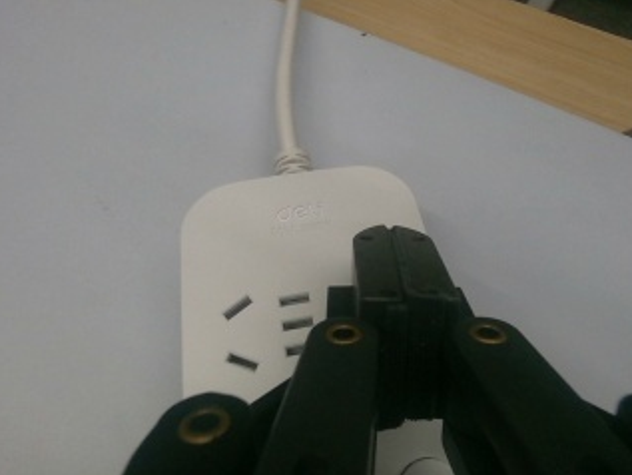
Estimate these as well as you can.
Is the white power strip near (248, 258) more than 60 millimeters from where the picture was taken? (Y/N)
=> Y
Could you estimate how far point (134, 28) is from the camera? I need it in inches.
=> 8.1 inches
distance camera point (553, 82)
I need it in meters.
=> 0.209 meters
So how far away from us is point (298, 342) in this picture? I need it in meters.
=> 0.099 meters
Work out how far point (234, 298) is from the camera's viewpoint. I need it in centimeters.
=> 10.6 centimeters
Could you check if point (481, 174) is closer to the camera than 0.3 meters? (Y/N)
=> Y
